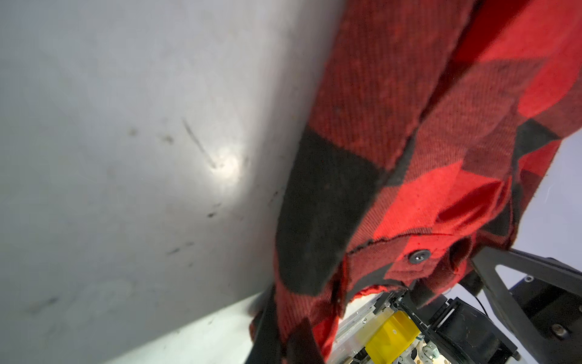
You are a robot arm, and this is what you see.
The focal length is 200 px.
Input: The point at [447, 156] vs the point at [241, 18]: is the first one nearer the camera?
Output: nope
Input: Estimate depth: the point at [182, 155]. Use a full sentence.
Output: By my estimate, the point at [182, 155] is 4.3 centimetres from the camera.
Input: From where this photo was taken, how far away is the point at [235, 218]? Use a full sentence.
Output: From the viewpoint of this photo, the point at [235, 218] is 6.2 centimetres away.
